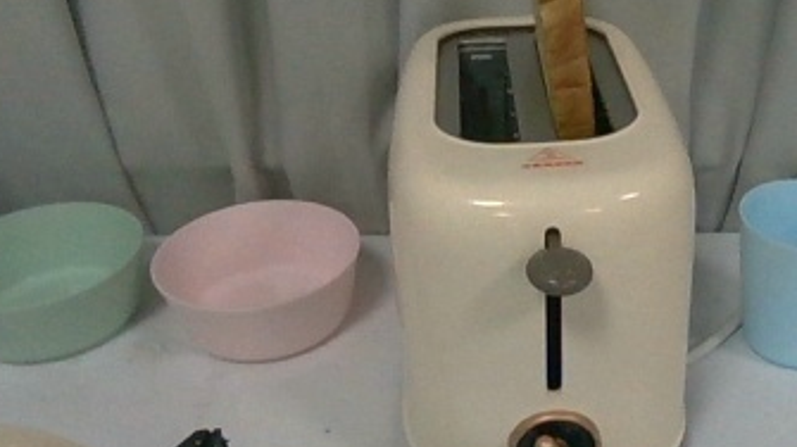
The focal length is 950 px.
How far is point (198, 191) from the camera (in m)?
0.61
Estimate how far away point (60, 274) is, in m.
0.59
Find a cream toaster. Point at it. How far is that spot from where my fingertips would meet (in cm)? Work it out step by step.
Where the fingertips would meet: pixel (572, 435), depth ≈ 10.0 cm
Cream toaster: pixel (541, 248), depth ≈ 35.9 cm
Ahead = object depth - fingertip depth = 35.9 - 10.0 = 25.9 cm
Right of the fingertips ≈ 0.8 cm
Down from the fingertips ≈ -1.3 cm
Total distance = sqrt(ahead^2 + right^2 + down^2) = sqrt(25.9^2 + 0.8^2 + (-1.3)^2) = 25.9 cm
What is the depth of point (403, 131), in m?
0.41
